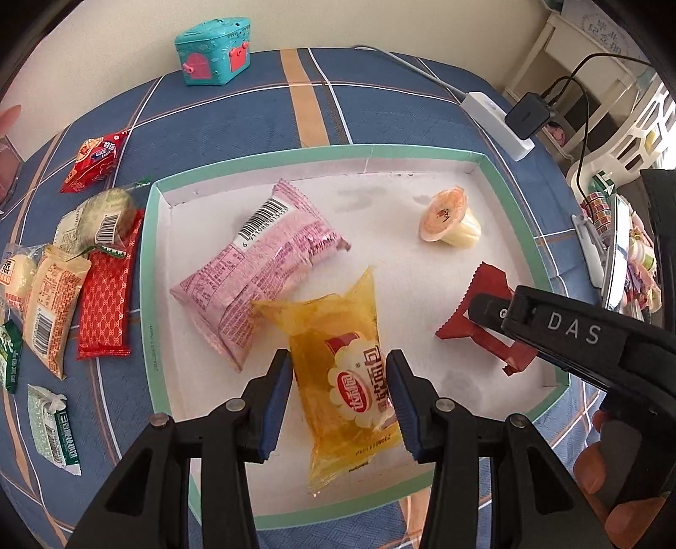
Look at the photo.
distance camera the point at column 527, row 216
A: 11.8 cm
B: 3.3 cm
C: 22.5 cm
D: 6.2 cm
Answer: C
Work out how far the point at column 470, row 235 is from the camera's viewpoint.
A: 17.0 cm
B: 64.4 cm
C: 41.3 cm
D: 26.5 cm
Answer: A
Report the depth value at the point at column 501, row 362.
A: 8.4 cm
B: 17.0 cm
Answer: B
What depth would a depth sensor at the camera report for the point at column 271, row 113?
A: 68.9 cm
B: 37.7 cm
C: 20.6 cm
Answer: C
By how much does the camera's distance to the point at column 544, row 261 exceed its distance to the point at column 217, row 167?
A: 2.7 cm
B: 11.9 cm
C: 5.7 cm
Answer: C
